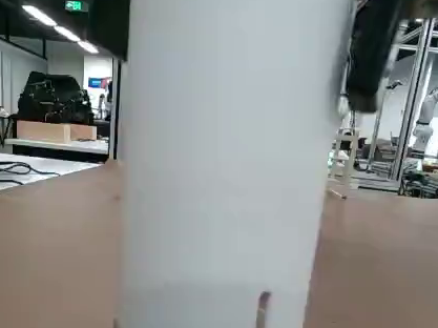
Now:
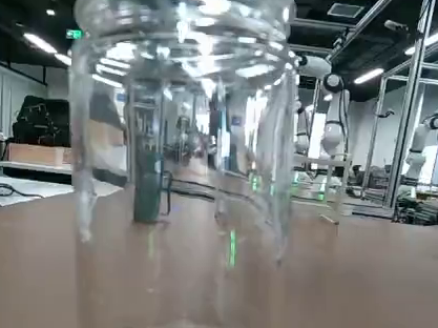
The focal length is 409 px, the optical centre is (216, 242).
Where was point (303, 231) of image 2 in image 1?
hidden
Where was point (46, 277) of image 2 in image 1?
[83, 250]
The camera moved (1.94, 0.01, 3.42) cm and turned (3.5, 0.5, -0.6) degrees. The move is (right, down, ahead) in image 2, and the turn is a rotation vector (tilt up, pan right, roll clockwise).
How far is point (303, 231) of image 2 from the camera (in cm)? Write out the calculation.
Match in image 1: hidden, so can't triangulate
Depth by eye: about 86.4 cm
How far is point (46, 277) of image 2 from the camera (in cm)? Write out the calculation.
Match in image 1: (83, 250)
Lens distortion: small
Without the rotation = (83, 250) rotated by (-3.5, -0.5, 0.6) degrees = (78, 274)
Disparity in x = 78 - 46 = 32 px
Pixels from centre = 78 - 216 = -138 px
Depth = (focal length * move right - pixels from centre * move ahead) / disparity = (409 * 1.94 - (-138) * 3.42) / 32 = (793.46 - (-471.96)) / 32 = 1265.42 / 32 = 39.5 cm
